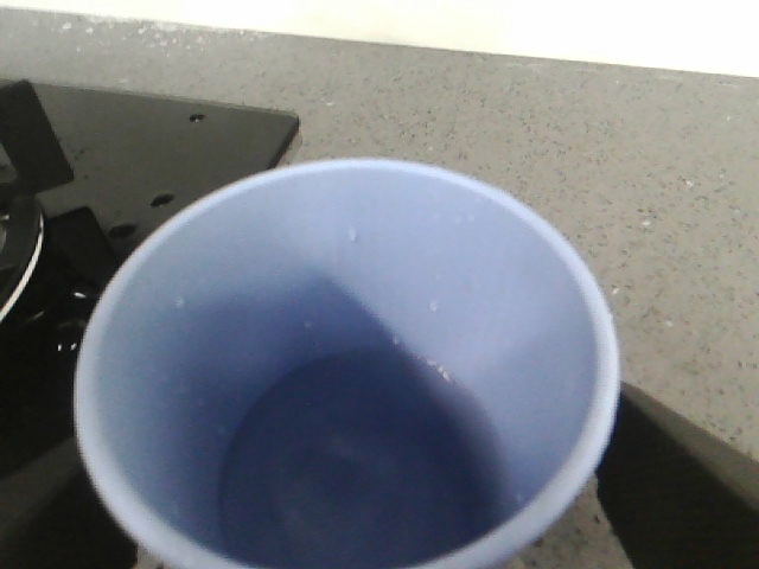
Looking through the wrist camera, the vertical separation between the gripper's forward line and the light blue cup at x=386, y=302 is 15 millimeters up.
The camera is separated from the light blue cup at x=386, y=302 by 139 millimeters.
